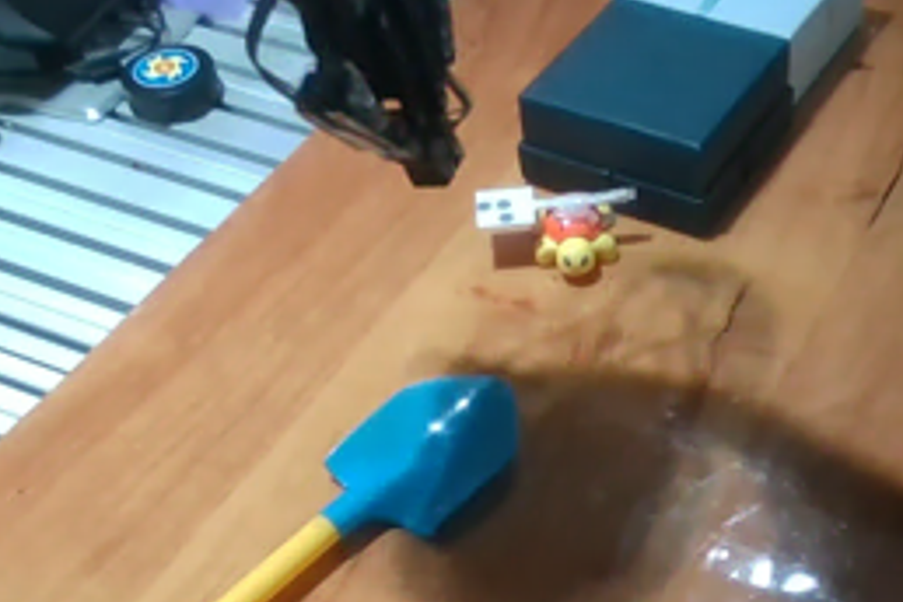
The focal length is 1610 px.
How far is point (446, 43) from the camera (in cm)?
82.4
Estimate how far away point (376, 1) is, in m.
0.767
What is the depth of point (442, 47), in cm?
82.2
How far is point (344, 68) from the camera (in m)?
0.772
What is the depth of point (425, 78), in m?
0.811
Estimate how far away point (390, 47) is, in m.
0.768
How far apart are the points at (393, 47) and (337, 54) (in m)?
0.034
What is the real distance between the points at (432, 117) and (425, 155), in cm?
2.1
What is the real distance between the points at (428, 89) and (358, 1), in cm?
7.1
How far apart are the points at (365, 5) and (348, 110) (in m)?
0.053
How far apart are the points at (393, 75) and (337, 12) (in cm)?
4.6
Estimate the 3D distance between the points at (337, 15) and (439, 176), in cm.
11.4
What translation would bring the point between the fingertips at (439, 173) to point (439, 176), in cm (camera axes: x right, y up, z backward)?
0.2, -0.5, 1.5
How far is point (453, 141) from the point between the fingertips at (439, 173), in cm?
1.9
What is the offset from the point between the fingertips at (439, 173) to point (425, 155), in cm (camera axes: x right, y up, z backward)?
-0.4, 0.4, 2.5
